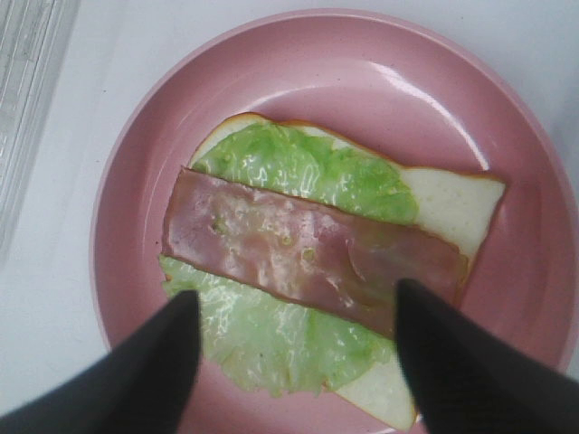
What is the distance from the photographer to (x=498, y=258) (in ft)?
0.633

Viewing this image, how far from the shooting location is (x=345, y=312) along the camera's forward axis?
183 mm

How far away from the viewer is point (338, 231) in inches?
7.29

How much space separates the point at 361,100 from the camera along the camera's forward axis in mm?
210

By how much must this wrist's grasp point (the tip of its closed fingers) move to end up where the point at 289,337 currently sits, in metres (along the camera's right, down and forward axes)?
(0.000, 0.026, 0.070)

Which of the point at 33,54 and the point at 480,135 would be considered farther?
the point at 33,54

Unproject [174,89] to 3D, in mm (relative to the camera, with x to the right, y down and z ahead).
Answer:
(-54, -51, 211)

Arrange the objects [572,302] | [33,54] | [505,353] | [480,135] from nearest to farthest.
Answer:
[505,353]
[572,302]
[480,135]
[33,54]

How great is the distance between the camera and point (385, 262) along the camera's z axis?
0.179 metres

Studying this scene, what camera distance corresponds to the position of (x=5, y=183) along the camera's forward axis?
269 millimetres

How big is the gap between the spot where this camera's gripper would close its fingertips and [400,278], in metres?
0.071

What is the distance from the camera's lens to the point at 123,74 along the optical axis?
0.822 feet

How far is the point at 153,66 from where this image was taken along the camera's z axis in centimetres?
24.6

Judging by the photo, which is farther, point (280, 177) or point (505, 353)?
point (280, 177)

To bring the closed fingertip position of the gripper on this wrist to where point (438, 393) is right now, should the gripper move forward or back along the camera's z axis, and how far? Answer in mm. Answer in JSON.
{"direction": "back", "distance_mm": 26}

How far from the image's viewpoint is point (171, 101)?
215 mm

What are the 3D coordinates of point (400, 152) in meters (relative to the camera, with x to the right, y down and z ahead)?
(0.050, -0.022, 0.205)

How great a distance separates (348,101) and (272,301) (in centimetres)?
9.8

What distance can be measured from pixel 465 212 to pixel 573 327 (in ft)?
0.180

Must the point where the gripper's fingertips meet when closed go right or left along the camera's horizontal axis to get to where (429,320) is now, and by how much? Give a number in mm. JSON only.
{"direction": "right", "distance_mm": 29}

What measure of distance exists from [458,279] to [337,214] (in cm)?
5.3

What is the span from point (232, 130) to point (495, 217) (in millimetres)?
117

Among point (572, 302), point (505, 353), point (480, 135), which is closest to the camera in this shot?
point (505, 353)

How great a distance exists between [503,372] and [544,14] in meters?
0.179

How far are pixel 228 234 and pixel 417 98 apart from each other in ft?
0.339

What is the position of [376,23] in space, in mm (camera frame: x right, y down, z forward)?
(36, -74, 190)

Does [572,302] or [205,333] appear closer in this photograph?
[572,302]
